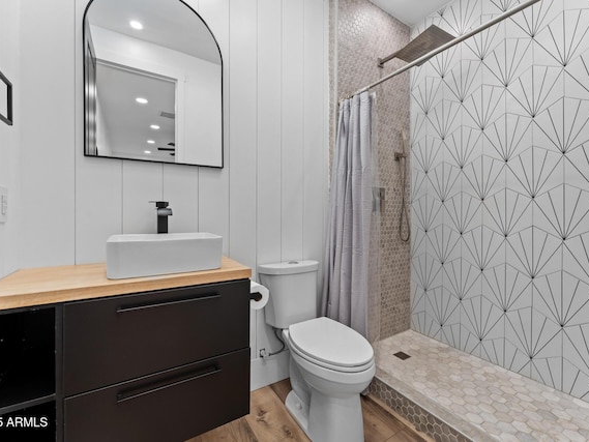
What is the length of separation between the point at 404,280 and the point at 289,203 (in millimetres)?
1231

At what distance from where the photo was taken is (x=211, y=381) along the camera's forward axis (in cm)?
114

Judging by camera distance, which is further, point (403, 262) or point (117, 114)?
point (403, 262)

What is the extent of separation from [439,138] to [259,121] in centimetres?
143

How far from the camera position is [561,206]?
161 centimetres

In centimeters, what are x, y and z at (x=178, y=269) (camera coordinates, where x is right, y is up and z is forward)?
(-45, -19, 112)

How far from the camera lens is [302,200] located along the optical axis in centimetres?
196

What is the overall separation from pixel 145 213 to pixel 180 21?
103 centimetres

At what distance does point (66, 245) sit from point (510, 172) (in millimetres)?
2524

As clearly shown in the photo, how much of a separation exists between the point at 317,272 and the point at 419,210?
1060 millimetres

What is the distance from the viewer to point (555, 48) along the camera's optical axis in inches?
63.5

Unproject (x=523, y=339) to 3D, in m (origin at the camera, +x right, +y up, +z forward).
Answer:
(1.45, -0.75, 1.76)

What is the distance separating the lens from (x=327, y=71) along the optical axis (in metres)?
2.07

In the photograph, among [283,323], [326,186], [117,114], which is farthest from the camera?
[326,186]

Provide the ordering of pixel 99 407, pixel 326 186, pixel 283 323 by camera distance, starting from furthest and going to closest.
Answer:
1. pixel 326 186
2. pixel 283 323
3. pixel 99 407

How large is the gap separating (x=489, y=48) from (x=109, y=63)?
2.32 metres

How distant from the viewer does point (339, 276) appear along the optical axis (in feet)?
6.11

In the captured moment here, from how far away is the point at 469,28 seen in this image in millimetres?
2038

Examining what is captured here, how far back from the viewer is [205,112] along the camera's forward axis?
1.60 meters

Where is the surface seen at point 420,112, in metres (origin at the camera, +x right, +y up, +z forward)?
(1.06, 0.91, 2.34)

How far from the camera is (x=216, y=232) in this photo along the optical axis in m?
1.64

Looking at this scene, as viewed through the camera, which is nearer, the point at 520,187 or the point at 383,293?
the point at 520,187
